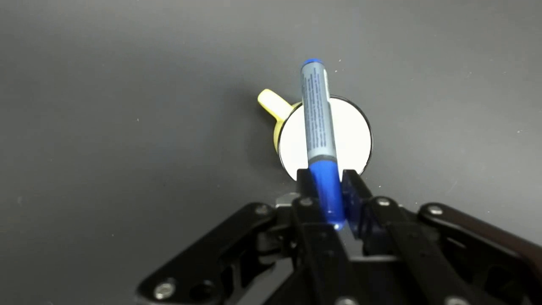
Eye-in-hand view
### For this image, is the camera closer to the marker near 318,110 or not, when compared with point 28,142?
Yep.

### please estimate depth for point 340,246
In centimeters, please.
9.3

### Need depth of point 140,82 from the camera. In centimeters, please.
35.9

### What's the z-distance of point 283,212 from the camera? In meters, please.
0.129

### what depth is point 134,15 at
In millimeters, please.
346

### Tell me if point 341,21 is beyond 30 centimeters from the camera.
Yep.

